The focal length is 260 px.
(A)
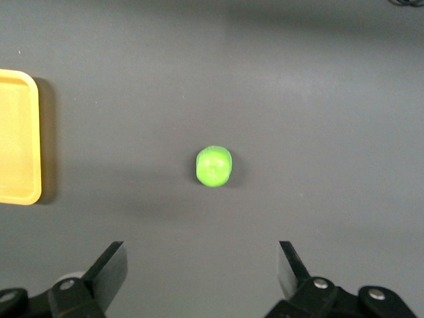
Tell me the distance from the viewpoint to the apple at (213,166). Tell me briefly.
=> Estimated at 44.5 centimetres.
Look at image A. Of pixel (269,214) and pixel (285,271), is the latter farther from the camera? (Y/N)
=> N
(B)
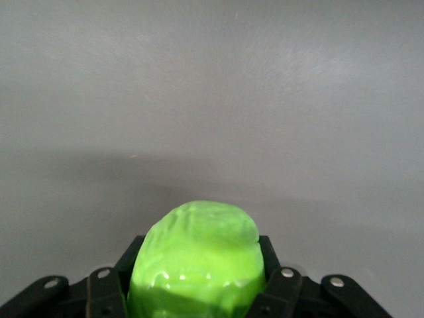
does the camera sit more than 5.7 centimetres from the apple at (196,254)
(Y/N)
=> Y
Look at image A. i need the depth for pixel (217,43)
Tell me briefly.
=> About 47.6 centimetres from the camera.
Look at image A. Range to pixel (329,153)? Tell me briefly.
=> Depth: 50.8 centimetres.
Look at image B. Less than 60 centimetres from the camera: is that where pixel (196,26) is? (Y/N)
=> Y
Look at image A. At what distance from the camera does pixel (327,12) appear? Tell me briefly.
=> I'd estimate 46.0 centimetres.
